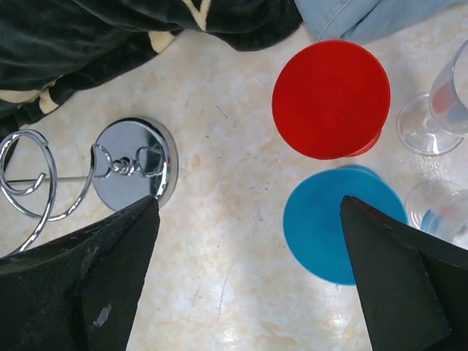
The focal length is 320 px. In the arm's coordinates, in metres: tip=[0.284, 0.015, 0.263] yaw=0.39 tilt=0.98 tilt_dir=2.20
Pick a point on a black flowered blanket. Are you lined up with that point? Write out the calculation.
Black flowered blanket: at (82, 22)
Going straight down, the gripper lands at: (293, 194)
Error right in the image ≈ -0.270 m
Error up in the image ≈ 0.198 m
Image right, in the arm's axes = (cos(yaw), sin(yaw)) = (cos(0.39), sin(0.39)) = (0.925, 0.380)
Image up, in the arm's axes = (-sin(yaw), cos(yaw)) = (-0.380, 0.925)
Move = error right × image right + error up × image up = -0.270 × (0.925, 0.380) + 0.198 × (-0.380, 0.925) = (-0.325, 0.081) m
Target = tip + move = (0.284, 0.015) + (-0.325, 0.081) = (-0.041, 0.096) m
Length of the move = √((-0.325)² + 0.081²) = 0.335 m
Lined up (within 0.02 m)? 0.335 ≥ 0.02, so no
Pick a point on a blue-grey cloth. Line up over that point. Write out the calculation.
Blue-grey cloth: at (358, 2)
Going straight down, the gripper lands at: (293, 194)
Error right in the image ≈ 0.046 m
Error up in the image ≈ 0.198 m
Image right, in the arm's axes = (cos(yaw), sin(yaw)) = (cos(0.39), sin(0.39)) = (0.925, 0.380)
Image up, in the arm's axes = (-sin(yaw), cos(yaw)) = (-0.380, 0.925)
Move = error right × image right + error up × image up = 0.046 × (0.925, 0.380) + 0.198 × (-0.380, 0.925) = (-0.033, 0.201) m
Target = tip + move = (0.284, 0.015) + (-0.033, 0.201) = (0.251, 0.216) m
Length of the move = √((-0.033)² + 0.201²) = 0.204 m
Already lined up (within 0.02 m)? 0.204 ≥ 0.02, so no
